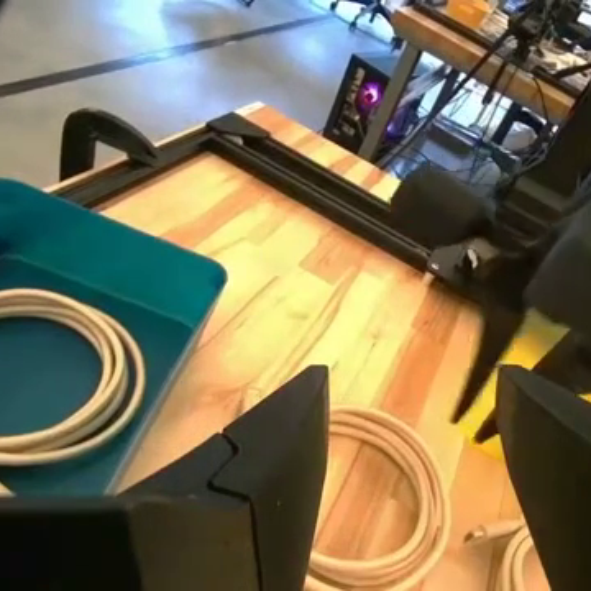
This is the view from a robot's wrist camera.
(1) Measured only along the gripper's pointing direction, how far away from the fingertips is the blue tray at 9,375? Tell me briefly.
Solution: The gripper's remaining advance to be level with the blue tray at 9,375 is 21.4 cm.
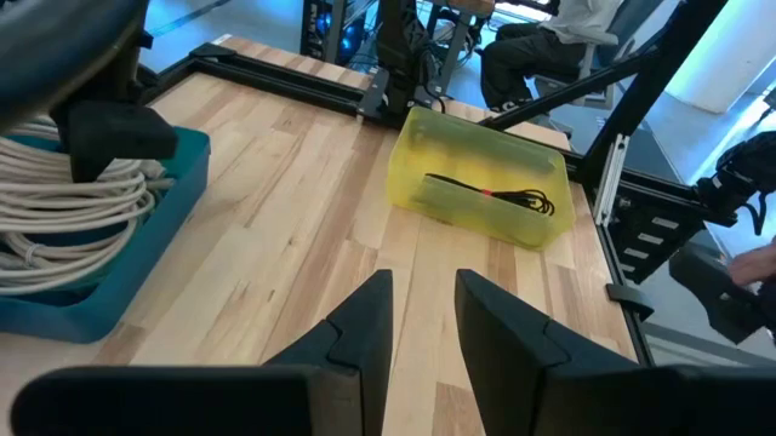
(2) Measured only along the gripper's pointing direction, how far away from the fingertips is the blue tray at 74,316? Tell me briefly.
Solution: The gripper's remaining advance to be level with the blue tray at 74,316 is 15.3 cm.
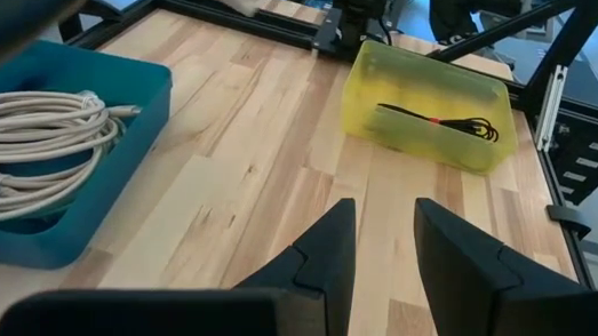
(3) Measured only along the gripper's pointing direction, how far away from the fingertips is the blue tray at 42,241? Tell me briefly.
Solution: The gripper's remaining advance to be level with the blue tray at 42,241 is 14.9 cm.
